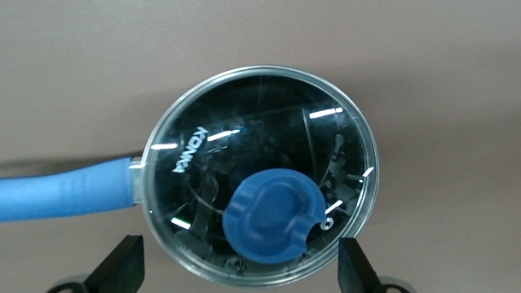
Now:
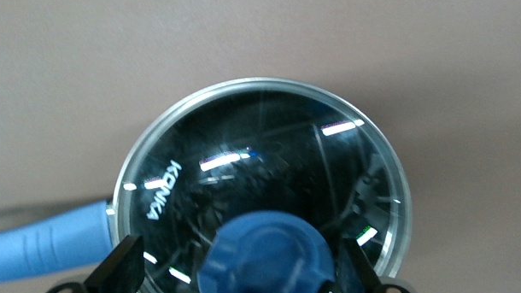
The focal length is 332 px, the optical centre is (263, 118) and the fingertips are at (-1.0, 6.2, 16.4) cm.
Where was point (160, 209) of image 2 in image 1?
[185, 164]
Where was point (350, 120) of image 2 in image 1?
[341, 105]
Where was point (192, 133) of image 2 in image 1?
[219, 105]
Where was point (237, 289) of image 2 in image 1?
[251, 226]
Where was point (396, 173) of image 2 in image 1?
[372, 151]
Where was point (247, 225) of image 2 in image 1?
[262, 178]
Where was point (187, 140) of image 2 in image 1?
[212, 110]
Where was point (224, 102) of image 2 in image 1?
[244, 82]
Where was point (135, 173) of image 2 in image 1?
[164, 135]
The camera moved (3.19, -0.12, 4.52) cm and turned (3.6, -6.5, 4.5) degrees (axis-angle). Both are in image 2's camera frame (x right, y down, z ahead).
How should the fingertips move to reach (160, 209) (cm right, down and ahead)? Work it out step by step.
Same point in image 1: (185, 164)
Lens distortion: small
With the camera's turn undone = (185, 164) rotated by (-3.6, 6.5, -4.5) degrees = (228, 189)
Parallax in x = 228 - 160 = 68 px
Pixels from centre = 228 - 263 = -35 px
Depth = (focal length · move right - pixels from centre · move ahead) / parallax = (332 · 3.19 - (-35) · 4.52) / 68 = (1059.08 - (-158.2)) / 68 = 1217.28 / 68 = 17.9 cm
Right of the camera = (x - centre x) · depth / focal length = (160 - 263) · 17.9 / 332 = -5.6 cm
Down from the camera = (y - centre y) · depth / focal length = (209 - 118) · 17.9 / 332 = 4.9 cm
From the fingertips = (right, down, depth) - fingertips = (-5.6, 4.9, 17.9) - (-1.0, 6.2, 16.4) = (-4.6, -1.3, 1.5) cm
If I closed now, would that point be between the fingertips? no
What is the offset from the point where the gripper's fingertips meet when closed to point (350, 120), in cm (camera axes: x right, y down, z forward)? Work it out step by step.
Same point in image 1: (341, 105)
Lens distortion: small
With the camera's turn undone = (341, 105) rotated by (-3.6, 6.5, -4.5) degrees = (381, 118)
Parallax in x = 381 - 350 = 31 px
Pixels from centre = 381 - 263 = 118 px
Depth = (focal length · move right - pixels from centre · move ahead) / parallax = (332 · 3.19 - 118 · 4.52) / 31 = (1059.08 - 533.36) / 31 = 525.72 / 31 = 17.0 cm
Right of the camera = (x - centre x) · depth / focal length = (350 - 263) · 17.0 / 332 = 4.5 cm
Down from the camera = (y - centre y) · depth / focal length = (120 - 118) · 17.0 / 332 = 0.1 cm
From the fingertips = (right, down, depth) - fingertips = (4.5, 0.1, 17.0) - (-1.0, 6.2, 16.4) = (5.5, -6.1, 0.6) cm
If I closed now, would that point be between the fingertips? no
